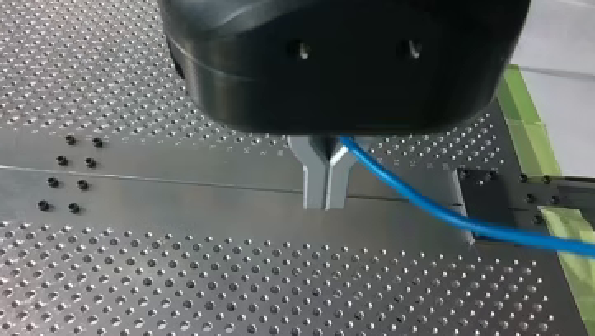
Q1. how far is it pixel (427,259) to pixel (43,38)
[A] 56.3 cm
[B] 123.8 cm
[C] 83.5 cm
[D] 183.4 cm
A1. [A]

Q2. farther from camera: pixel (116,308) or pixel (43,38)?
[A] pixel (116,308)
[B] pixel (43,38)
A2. [B]

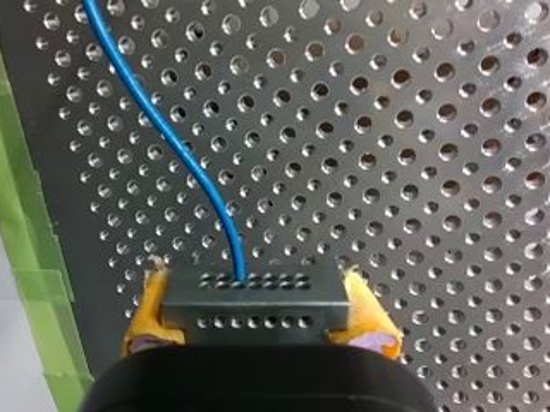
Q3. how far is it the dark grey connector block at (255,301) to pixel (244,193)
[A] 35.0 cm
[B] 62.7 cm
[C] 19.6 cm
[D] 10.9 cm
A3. [C]

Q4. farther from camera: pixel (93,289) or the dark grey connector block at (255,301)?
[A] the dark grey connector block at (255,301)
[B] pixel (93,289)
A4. [B]

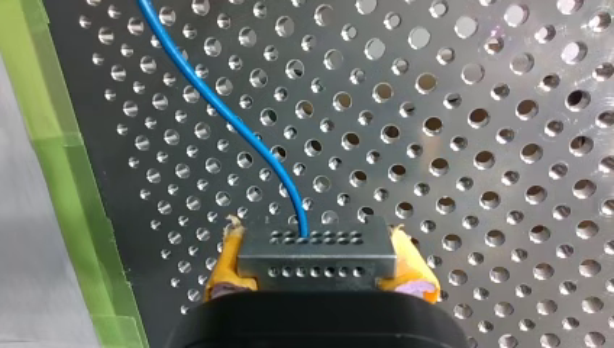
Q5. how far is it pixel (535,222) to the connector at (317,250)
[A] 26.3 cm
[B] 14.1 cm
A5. [B]

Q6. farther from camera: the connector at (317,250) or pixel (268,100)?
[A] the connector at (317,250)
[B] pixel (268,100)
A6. [B]

